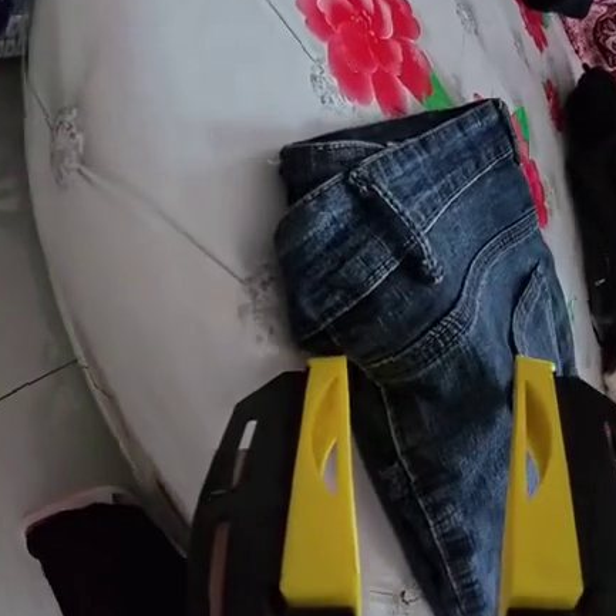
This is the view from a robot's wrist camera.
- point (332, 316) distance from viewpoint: 18 centimetres
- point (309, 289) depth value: 18 centimetres
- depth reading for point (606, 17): 65 centimetres
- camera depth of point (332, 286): 18 centimetres
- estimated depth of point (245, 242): 19 centimetres
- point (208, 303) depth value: 18 centimetres
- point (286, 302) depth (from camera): 20 centimetres
